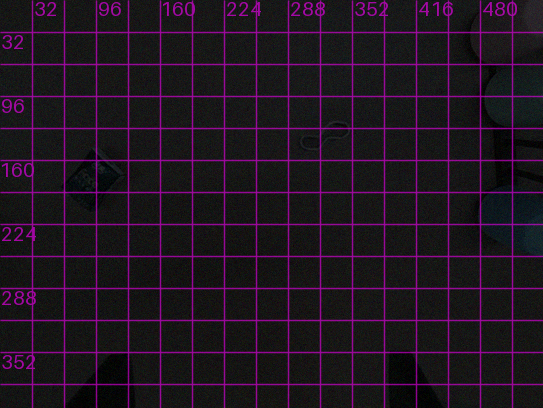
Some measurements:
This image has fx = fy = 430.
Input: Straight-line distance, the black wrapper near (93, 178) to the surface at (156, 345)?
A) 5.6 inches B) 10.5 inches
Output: B) 10.5 inches
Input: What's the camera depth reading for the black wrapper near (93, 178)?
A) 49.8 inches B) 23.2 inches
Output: B) 23.2 inches
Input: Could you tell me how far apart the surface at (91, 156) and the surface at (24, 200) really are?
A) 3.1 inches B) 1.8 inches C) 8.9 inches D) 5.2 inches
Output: D) 5.2 inches
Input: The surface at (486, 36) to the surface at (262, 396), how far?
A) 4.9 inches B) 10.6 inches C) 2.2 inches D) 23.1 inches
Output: D) 23.1 inches
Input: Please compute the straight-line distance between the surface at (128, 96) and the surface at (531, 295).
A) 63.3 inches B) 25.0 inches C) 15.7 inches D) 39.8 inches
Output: B) 25.0 inches
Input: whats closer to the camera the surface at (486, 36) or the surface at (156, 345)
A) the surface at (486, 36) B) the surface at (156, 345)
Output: A) the surface at (486, 36)
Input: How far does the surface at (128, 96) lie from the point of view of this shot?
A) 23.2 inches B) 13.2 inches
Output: A) 23.2 inches
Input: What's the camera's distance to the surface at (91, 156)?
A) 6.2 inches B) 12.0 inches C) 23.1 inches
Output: C) 23.1 inches
